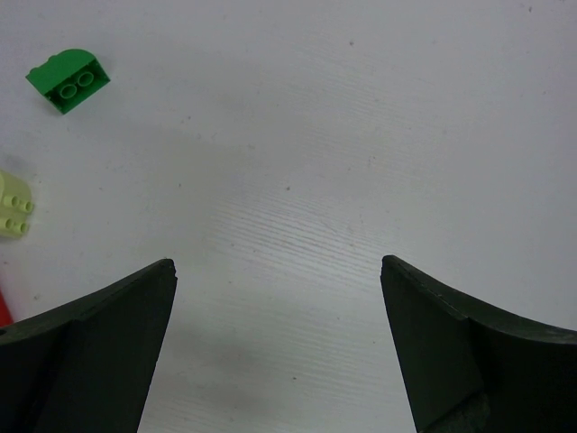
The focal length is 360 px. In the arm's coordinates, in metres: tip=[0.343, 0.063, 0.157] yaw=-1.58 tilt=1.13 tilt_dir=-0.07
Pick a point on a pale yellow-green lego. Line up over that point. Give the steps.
Pale yellow-green lego: pixel (16, 205)
Going straight down, the gripper lands at: (263, 286)
Gap right in the image ~ -0.174 m
Gap up in the image ~ 0.054 m
Image right, in the arm's axes = (cos(yaw), sin(yaw)) = (cos(-1.58), sin(-1.58)) = (-0.009, -1.000)
Image up, in the arm's axes = (-sin(yaw), cos(yaw)) = (1.000, -0.009)
Move = gap right * image right + gap up * image up = -0.174 * (-0.009, -1.000) + 0.054 * (1.000, -0.009) = (0.056, 0.174) m
Target = tip + move = (0.343, 0.063) + (0.056, 0.174) = (0.399, 0.237) m
Distance to move = sqrt(0.056**2 + 0.174**2) = 0.183 m
Lined up before the move (within 0.02 m)? 0.183 >= 0.02, so no
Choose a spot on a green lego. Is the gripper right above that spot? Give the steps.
Green lego: pixel (73, 74)
Going straight down, the gripper lands at: (263, 286)
Gap right in the image ~ -0.142 m
Gap up in the image ~ 0.152 m
Image right, in the arm's axes = (cos(yaw), sin(yaw)) = (cos(-1.58), sin(-1.58)) = (-0.009, -1.000)
Image up, in the arm's axes = (-sin(yaw), cos(yaw)) = (1.000, -0.009)
Move = gap right * image right + gap up * image up = -0.142 * (-0.009, -1.000) + 0.152 * (1.000, -0.009) = (0.153, 0.141) m
Target = tip + move = (0.343, 0.063) + (0.153, 0.141) = (0.496, 0.204) m
Distance to move = sqrt(0.153**2 + 0.141**2) = 0.208 m
Lined up (within 0.02 m)? 0.208 >= 0.02, so no
